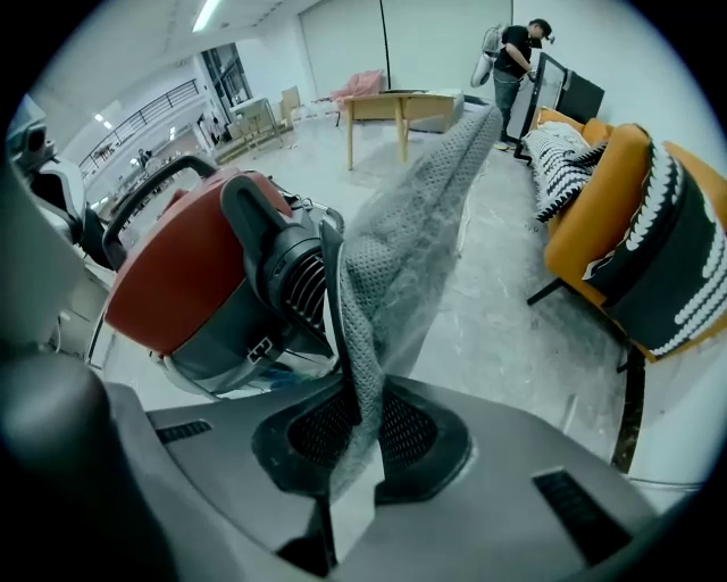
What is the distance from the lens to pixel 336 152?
1305 millimetres

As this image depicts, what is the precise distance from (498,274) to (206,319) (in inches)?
27.98

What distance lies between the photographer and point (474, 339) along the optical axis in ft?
1.37

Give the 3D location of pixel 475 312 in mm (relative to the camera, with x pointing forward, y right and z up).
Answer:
(455, 329, -63)

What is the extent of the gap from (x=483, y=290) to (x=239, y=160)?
3744mm

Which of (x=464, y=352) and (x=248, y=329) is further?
(x=464, y=352)

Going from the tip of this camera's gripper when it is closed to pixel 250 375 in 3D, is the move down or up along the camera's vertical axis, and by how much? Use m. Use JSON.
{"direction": "down", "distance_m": 0.026}

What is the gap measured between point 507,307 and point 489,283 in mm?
97

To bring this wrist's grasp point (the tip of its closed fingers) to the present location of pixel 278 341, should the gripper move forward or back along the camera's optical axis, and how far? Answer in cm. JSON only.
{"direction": "forward", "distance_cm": 2.9}

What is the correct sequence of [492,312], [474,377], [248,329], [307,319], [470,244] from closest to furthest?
1. [307,319]
2. [248,329]
3. [474,377]
4. [492,312]
5. [470,244]

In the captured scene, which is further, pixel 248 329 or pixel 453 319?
pixel 453 319

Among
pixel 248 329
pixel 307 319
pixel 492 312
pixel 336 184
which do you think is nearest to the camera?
pixel 307 319

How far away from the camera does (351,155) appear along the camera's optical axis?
3.113ft

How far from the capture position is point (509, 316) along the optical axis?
42.9cm

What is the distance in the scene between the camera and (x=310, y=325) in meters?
0.09

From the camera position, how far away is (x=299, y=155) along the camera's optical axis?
1467mm

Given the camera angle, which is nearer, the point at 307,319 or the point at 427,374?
the point at 307,319

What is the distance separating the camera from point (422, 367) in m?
0.41

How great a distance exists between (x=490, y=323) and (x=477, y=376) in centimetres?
15.9

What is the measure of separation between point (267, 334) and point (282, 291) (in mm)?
65

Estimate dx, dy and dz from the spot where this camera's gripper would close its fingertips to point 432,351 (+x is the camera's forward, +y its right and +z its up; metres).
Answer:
(0.314, 0.186, -0.108)

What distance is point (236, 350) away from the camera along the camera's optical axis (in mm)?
125

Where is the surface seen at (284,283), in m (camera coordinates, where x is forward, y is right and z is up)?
(0.091, -0.044, 0.004)

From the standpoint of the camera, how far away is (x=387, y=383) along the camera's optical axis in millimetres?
87

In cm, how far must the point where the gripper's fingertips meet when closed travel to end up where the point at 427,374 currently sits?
36.9

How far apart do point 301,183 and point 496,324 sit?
1315 mm

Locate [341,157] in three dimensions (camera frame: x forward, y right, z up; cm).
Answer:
(121.1, -18.9, 110.8)
